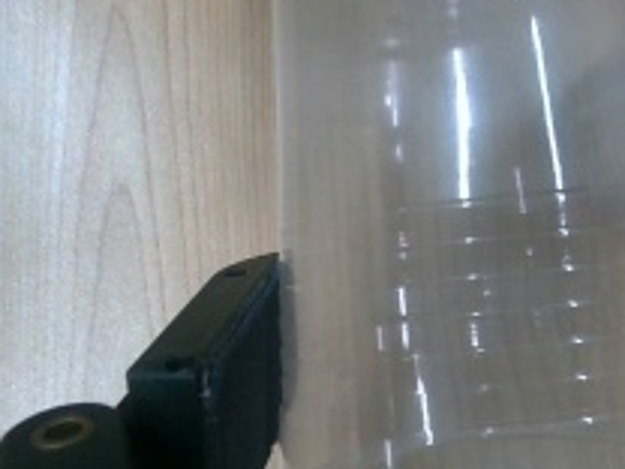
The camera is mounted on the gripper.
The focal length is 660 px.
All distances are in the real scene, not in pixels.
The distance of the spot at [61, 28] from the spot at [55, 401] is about 10.0 cm.
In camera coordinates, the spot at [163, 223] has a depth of 19.0 cm.
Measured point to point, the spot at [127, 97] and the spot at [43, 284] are 5.5 cm apart.
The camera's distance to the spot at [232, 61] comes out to 19.7 cm.
